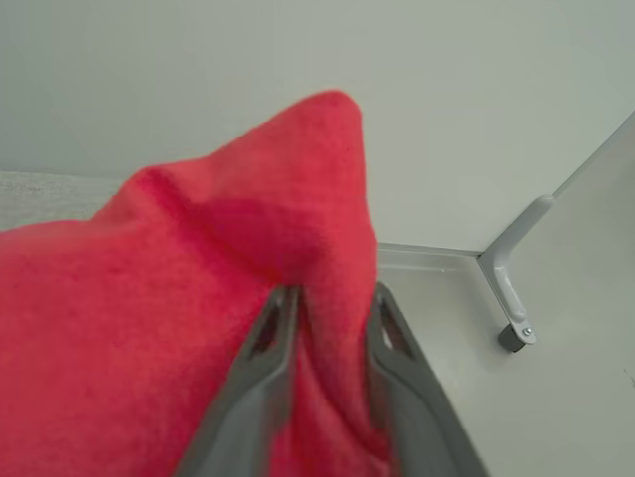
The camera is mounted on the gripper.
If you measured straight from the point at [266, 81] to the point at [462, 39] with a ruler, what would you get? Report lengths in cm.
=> about 25.2 cm
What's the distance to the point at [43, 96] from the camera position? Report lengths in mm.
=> about 475 mm
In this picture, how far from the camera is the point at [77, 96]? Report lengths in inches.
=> about 19.2 in
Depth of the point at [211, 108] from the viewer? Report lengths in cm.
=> about 54.5 cm
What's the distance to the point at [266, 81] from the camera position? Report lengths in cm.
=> about 54.0 cm
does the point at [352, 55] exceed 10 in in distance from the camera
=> yes
